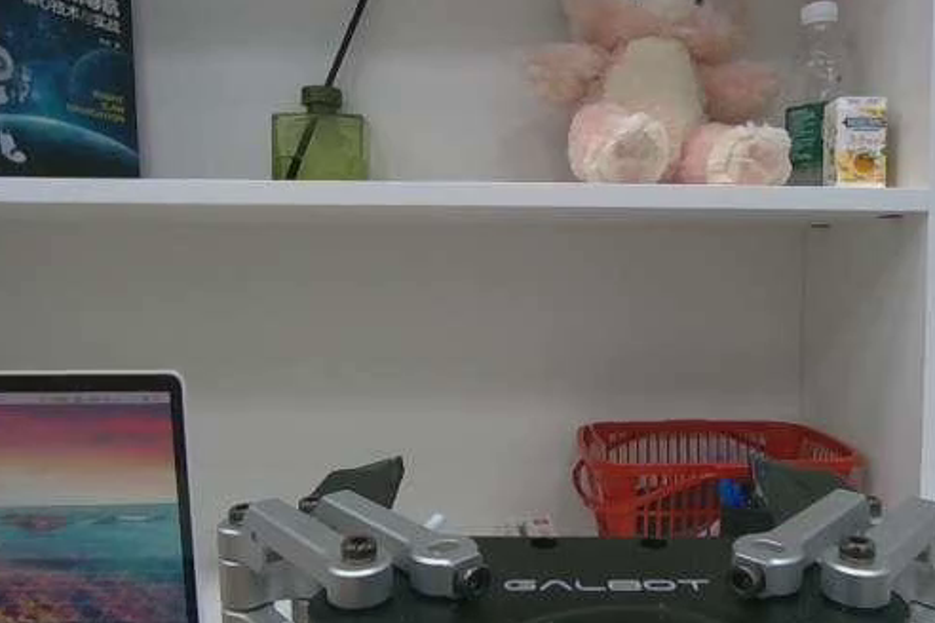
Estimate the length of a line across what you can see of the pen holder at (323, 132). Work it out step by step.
True span ≈ 9.0 cm
Endpoints: (272, 132), (363, 132)
Span in the image = 363 - 272 = 91 px
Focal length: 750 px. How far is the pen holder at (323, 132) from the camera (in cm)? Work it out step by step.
Distance = focal length · true span / span in the image = 750 · 9.0 / 91 = 74.2 cm
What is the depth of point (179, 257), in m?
0.774
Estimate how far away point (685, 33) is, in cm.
69.3
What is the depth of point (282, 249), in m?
0.779
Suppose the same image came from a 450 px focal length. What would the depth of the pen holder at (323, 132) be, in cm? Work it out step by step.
Distance = focal length · true span / span in the image = 450 · 9.0 / 91 = 44.5 cm
